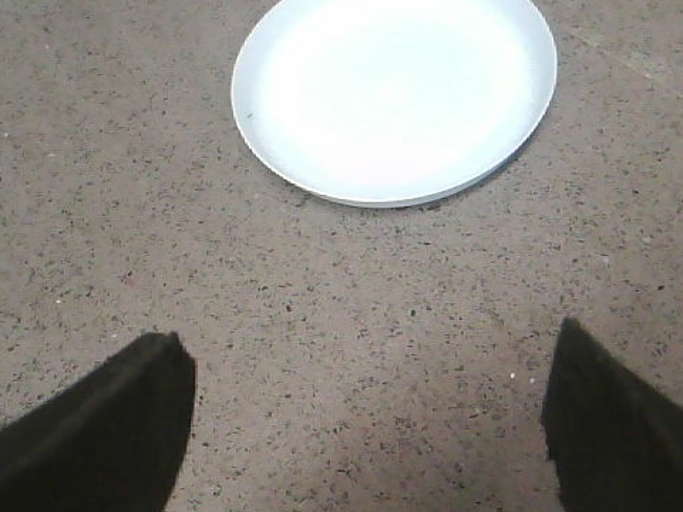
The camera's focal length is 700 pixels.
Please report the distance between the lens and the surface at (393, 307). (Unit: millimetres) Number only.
339
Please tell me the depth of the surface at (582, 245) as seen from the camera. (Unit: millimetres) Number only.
338
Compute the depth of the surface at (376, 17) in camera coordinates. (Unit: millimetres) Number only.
435
